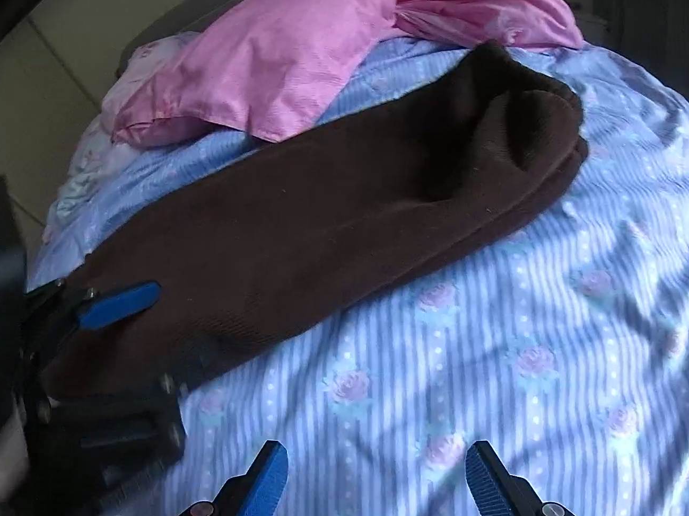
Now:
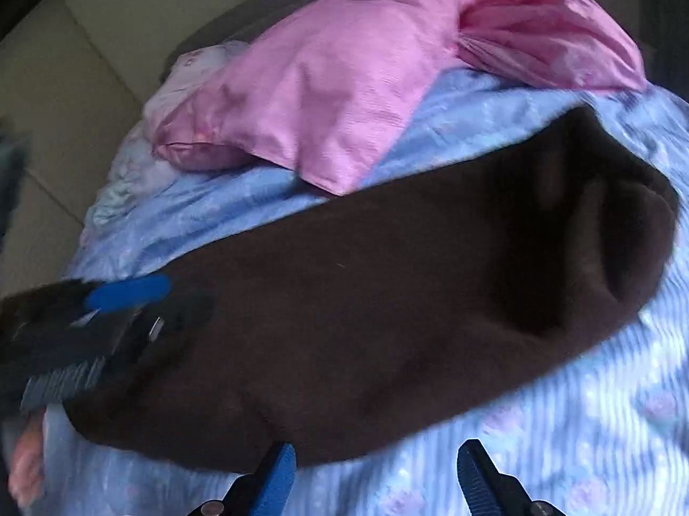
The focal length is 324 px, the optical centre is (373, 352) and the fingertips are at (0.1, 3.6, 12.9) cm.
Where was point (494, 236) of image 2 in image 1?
[415, 150]
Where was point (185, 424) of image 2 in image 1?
[149, 346]
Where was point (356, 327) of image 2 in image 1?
[296, 233]
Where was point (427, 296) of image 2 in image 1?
[357, 201]
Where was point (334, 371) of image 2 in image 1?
[278, 269]
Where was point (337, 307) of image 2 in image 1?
[280, 221]
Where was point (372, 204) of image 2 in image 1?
[309, 142]
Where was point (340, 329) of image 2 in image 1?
[282, 237]
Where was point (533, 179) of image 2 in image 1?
[449, 103]
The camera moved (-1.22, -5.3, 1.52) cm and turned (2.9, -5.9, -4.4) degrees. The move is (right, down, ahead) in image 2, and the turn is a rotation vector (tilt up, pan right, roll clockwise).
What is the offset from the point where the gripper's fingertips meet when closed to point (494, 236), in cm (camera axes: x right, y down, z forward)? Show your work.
In image 1: (415, 150)
Lens distortion: too large to triangulate
Estimated depth ≈ 17.4 cm
Right of the camera ≈ 7.1 cm
Down from the camera ≈ -6.9 cm
From the fingertips = (right, down, depth) - fingertips = (7.1, -6.9, 17.4) - (0.1, 3.6, 12.9) = (7.0, -10.5, 4.5) cm
Between the fingers? no
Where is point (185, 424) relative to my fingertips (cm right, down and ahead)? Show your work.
In image 1: (149, 346)
Lens distortion: too large to triangulate
Estimated depth ≈ 18.6 cm
Right of the camera ≈ -12.6 cm
Down from the camera ≈ 4.8 cm
From the fingertips = (right, down, depth) - fingertips = (-12.6, 4.8, 18.6) - (0.1, 3.6, 12.9) = (-12.7, 1.2, 5.7) cm
Between the fingers? no
